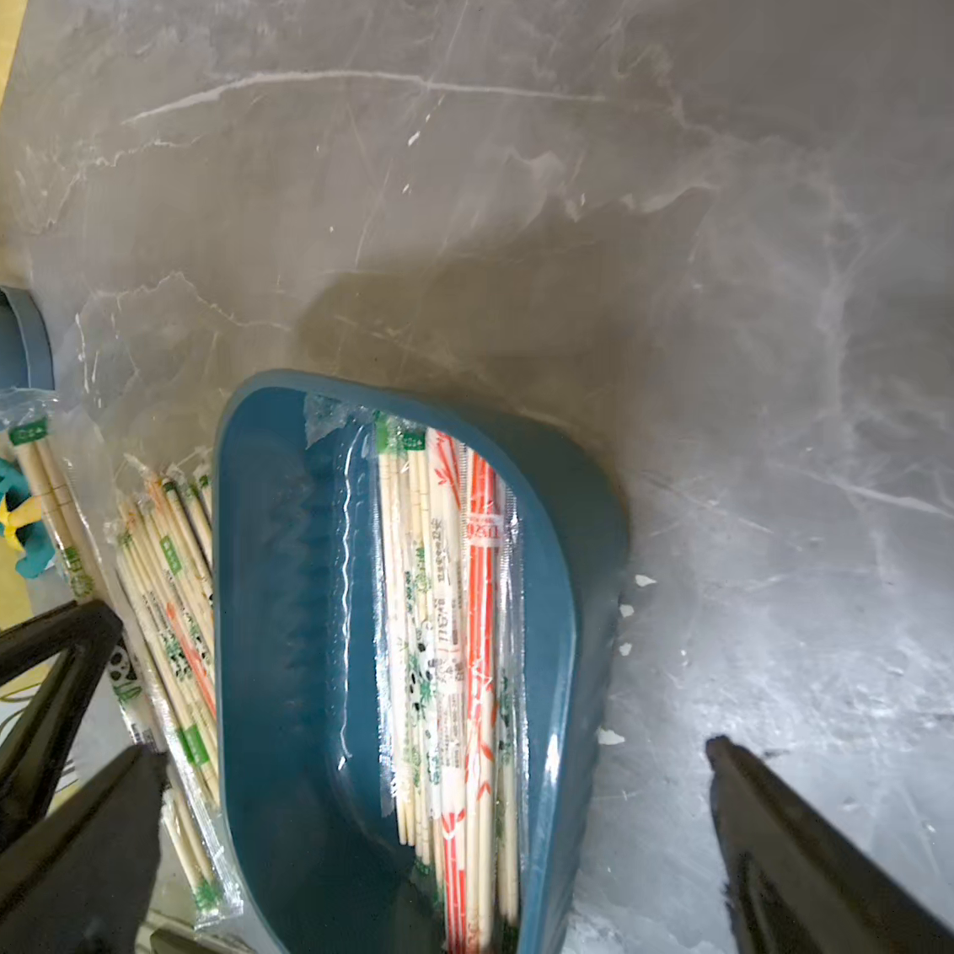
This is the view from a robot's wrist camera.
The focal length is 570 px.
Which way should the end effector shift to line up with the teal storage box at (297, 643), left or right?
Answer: For the teal storage box at (297, 643), it's left.
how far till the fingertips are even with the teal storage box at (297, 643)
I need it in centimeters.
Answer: Roughly 15.4 centimeters.
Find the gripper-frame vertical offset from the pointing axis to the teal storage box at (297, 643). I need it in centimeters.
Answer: You'd move 12.3 centimeters down.
